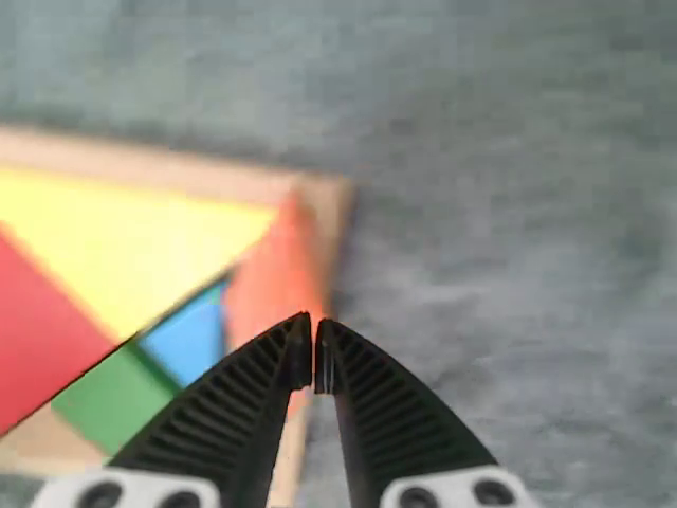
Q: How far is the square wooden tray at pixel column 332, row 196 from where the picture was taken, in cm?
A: Approximately 13.0 centimetres.
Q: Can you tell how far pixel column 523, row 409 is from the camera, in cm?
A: The depth is 16.4 centimetres.
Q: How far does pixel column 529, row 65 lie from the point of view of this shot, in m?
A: 0.124 metres, roughly.
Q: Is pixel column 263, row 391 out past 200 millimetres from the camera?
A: No
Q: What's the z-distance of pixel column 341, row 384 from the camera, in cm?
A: About 10.4 centimetres from the camera.
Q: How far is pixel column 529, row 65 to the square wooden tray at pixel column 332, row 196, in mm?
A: Somewhere around 61 millimetres.
